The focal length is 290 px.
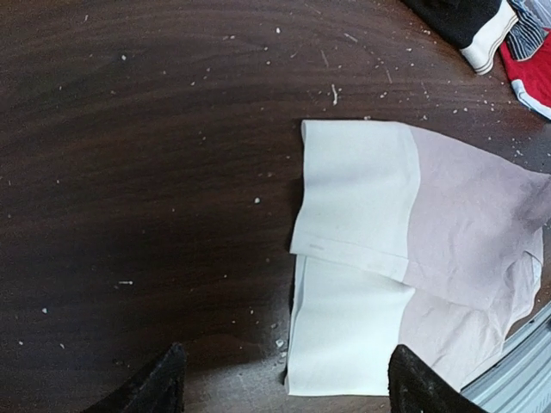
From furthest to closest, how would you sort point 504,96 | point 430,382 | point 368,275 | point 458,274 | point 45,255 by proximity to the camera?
point 504,96 → point 458,274 → point 368,275 → point 45,255 → point 430,382

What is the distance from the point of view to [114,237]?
0.137 metres

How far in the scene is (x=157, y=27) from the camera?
15.7 centimetres

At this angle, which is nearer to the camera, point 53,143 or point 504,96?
point 53,143

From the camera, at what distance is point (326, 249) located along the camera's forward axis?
0.549ft

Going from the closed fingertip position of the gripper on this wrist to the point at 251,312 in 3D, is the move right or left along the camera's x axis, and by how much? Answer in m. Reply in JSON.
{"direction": "left", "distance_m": 0.018}

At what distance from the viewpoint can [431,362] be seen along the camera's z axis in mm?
179

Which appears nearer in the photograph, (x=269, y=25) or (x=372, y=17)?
(x=269, y=25)

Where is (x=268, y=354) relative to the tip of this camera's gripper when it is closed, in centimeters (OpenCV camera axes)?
(-1.0, 2.7, 5.7)

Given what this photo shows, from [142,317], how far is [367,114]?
7.53 inches

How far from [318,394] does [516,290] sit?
221 millimetres

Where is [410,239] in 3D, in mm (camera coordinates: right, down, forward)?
(87, 17, 185)

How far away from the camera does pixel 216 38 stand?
0.549ft

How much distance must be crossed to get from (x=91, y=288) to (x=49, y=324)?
0.038 meters

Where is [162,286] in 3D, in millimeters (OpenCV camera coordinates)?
(-64, 38, 141)

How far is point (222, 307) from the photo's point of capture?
0.485 ft

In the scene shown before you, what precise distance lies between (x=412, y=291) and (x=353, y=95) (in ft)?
0.466

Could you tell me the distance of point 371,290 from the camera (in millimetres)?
172

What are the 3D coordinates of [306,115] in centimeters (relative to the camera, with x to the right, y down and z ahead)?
(1.5, -6.3, 17.6)

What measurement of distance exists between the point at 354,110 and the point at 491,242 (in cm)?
16.7

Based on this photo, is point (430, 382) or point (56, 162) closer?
point (430, 382)

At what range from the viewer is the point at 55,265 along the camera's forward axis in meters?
0.125

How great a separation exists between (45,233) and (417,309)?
0.241 metres

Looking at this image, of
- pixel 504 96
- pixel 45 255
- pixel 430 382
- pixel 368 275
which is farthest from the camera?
pixel 504 96

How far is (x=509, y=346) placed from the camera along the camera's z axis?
8.58 inches

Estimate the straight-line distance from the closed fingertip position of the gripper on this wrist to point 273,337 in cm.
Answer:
6.2

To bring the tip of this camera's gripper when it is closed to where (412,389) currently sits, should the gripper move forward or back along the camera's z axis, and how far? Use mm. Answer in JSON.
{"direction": "back", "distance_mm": 22}
